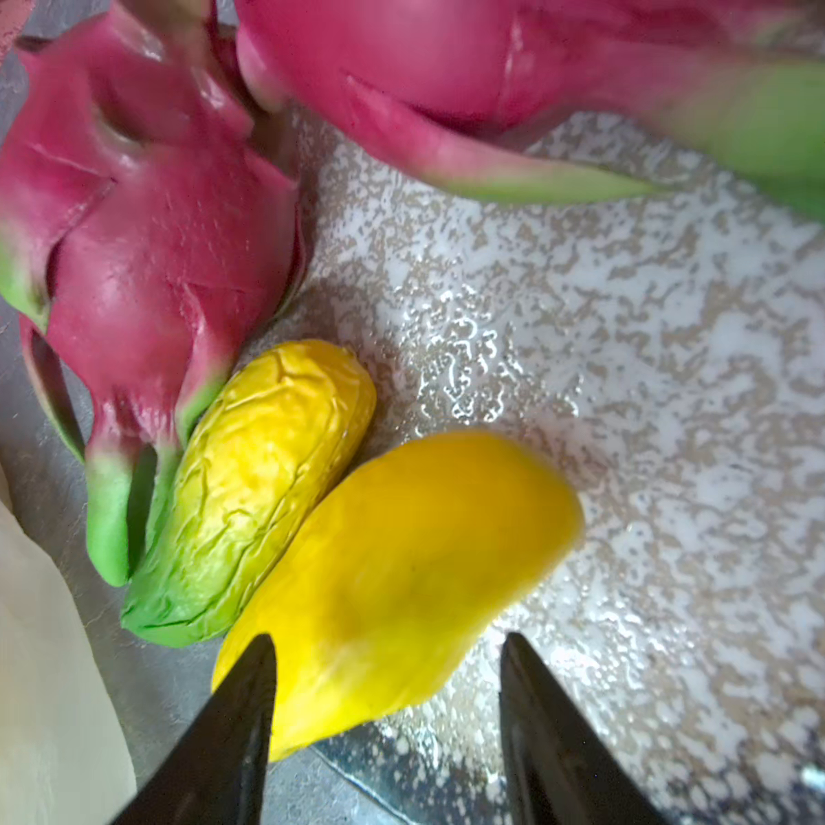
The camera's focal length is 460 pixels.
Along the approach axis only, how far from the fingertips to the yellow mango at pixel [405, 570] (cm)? About 1.7 cm.
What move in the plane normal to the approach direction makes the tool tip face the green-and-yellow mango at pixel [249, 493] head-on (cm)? Left by 3.9 cm / up by 0.4 cm.
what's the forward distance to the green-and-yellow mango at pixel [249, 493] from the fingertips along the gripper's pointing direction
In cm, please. About 4.9 cm.
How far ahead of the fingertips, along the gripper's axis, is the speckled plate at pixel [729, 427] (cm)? About 4.0 cm.
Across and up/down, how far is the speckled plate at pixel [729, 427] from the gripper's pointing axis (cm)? Right by 8.7 cm / up by 3.1 cm.
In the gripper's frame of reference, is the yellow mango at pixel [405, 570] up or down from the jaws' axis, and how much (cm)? Up by 0.8 cm.
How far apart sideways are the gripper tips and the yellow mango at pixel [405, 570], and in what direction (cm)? Right by 0.5 cm.
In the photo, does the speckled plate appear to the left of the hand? No.
